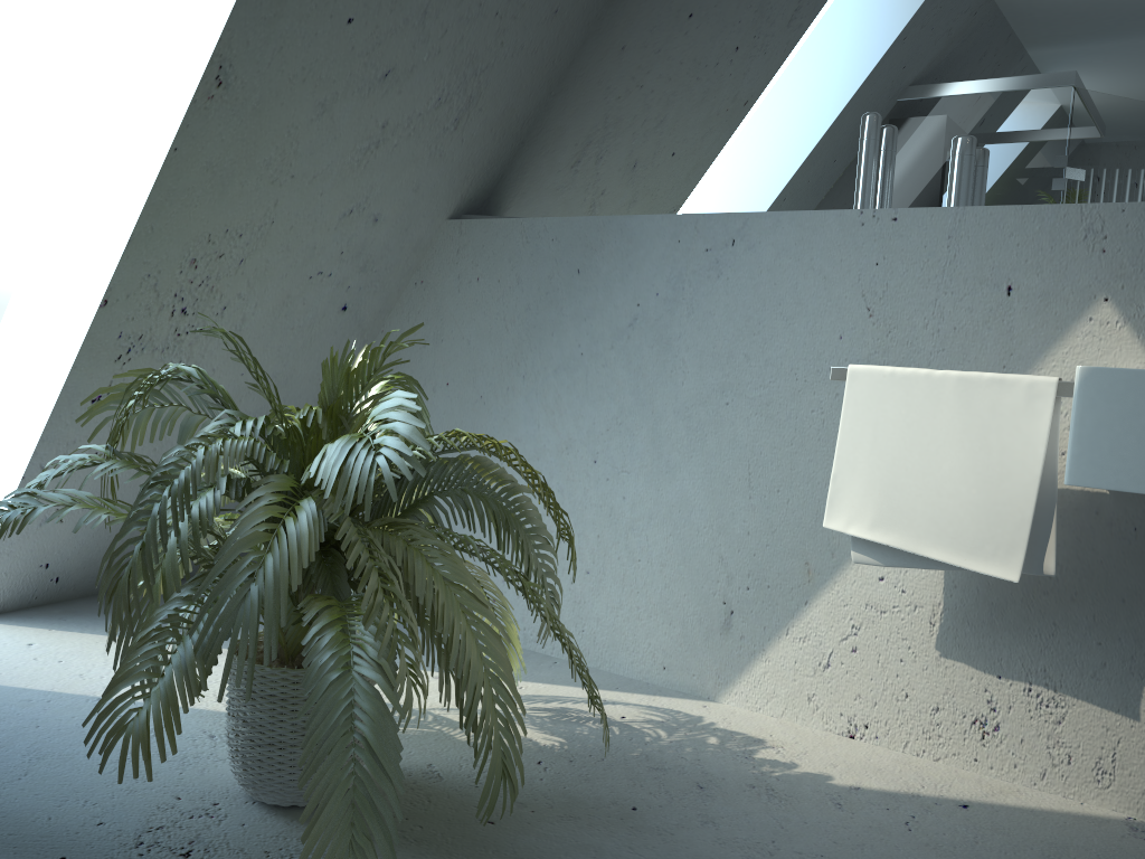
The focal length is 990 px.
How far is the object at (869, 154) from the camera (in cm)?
230.9
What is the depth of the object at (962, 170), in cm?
219.4
